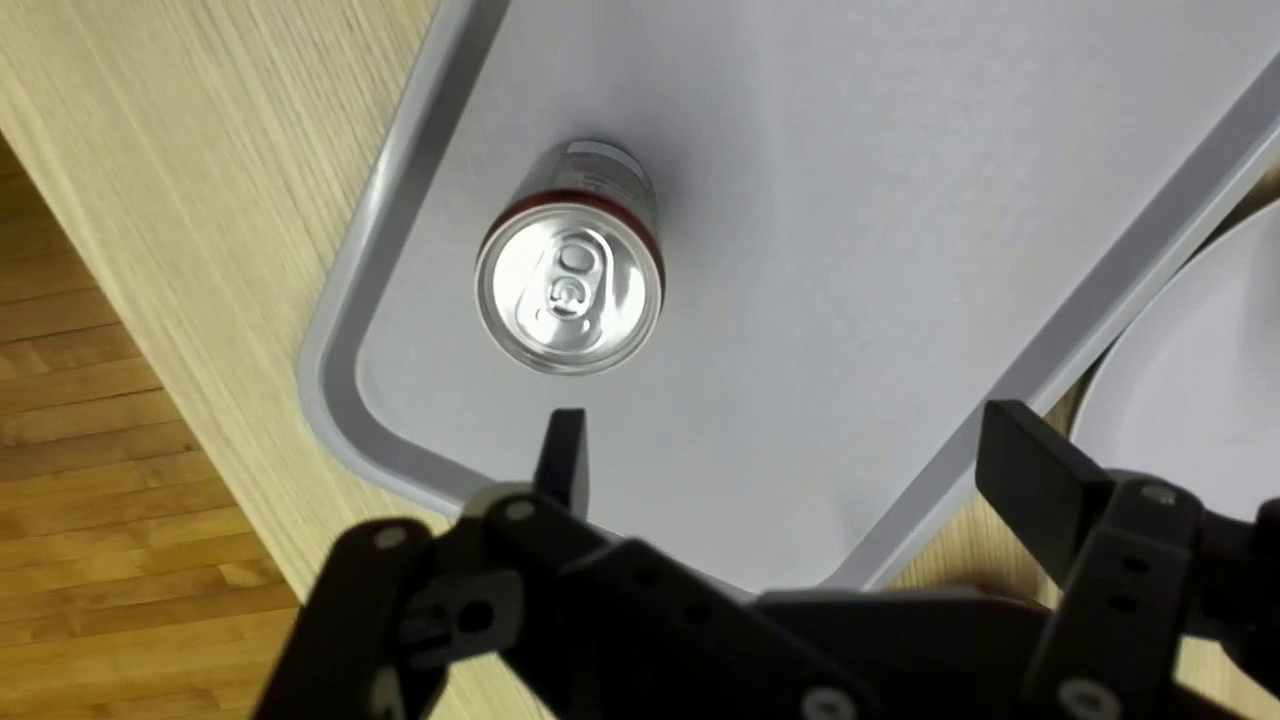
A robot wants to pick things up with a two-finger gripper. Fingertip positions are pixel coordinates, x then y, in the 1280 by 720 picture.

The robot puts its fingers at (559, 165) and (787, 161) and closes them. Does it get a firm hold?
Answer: No

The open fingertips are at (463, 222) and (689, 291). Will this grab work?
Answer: Yes

